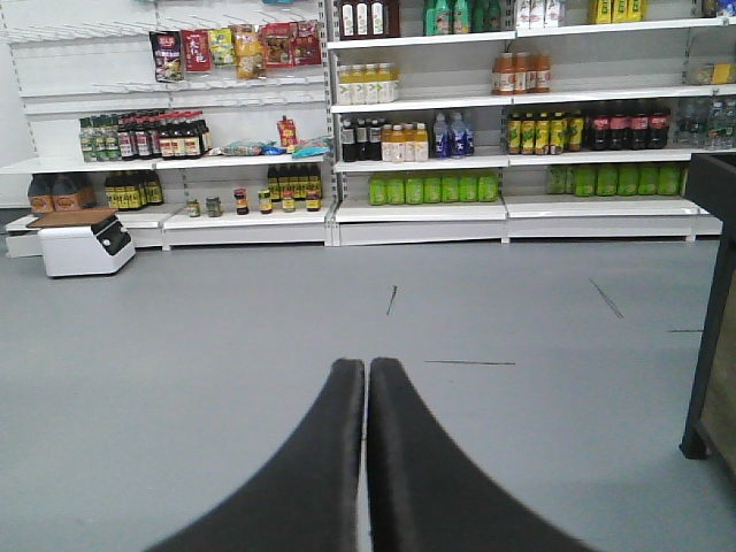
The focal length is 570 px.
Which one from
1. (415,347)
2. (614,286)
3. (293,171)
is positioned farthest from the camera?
(293,171)

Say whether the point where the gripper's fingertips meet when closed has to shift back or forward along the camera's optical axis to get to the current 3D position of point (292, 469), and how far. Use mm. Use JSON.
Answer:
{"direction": "back", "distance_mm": 44}

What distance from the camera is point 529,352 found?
191.9cm

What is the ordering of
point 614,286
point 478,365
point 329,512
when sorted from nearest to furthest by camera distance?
point 329,512 → point 478,365 → point 614,286

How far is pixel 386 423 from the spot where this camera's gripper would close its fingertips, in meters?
0.03

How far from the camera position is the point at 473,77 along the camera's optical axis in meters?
3.03

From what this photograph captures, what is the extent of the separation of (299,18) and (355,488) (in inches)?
127.65

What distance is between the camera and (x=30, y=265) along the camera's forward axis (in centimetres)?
303.3

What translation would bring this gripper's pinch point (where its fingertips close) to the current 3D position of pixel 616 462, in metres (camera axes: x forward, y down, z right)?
(1.295, 0.472, 0.620)

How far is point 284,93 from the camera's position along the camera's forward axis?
318.5 cm

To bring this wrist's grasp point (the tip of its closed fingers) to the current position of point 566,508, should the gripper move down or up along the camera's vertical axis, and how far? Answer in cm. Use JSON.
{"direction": "down", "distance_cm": 53.1}

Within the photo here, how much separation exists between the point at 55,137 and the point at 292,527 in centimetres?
391.5

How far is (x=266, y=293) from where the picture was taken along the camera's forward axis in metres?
2.50

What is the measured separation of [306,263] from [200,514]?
158.8 cm

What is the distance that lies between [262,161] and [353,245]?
644 millimetres

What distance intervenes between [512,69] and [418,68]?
0.50 meters

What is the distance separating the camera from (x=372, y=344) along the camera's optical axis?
202.9 centimetres

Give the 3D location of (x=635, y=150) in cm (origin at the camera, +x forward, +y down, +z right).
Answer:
(286.4, -54.8, 135.0)

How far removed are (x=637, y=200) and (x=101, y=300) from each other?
264.1 centimetres

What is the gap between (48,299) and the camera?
2589 millimetres

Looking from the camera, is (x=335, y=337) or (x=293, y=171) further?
(x=293, y=171)

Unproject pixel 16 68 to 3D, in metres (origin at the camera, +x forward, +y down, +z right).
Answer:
(3.276, -1.092, -1.986)

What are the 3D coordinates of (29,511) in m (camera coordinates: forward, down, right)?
(1.378, 0.604, -0.805)

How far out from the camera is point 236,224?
303.2 centimetres

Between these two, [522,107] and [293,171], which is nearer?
[522,107]

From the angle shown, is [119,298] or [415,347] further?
[119,298]

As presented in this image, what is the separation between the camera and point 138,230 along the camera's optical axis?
3.10m
